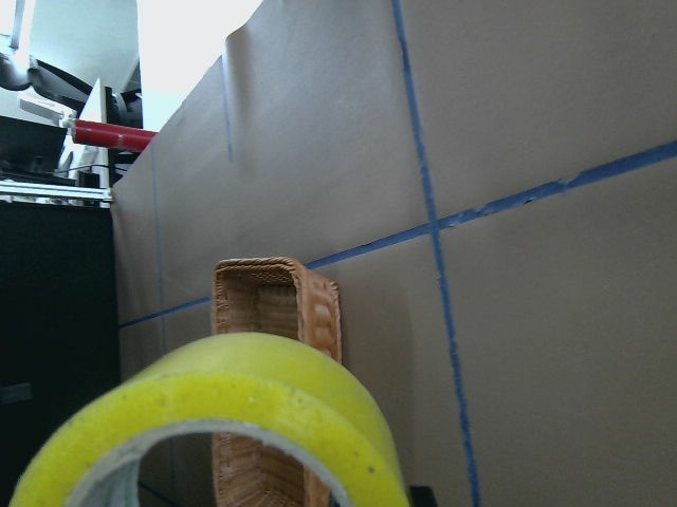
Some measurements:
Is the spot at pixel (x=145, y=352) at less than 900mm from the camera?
no
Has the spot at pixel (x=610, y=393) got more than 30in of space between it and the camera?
no
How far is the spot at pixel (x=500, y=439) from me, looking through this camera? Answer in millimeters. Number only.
393
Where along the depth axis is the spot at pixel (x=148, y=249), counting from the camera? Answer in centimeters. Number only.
117.0
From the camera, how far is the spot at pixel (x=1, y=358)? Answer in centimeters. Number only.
123.9
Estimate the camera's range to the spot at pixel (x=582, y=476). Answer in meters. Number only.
0.340
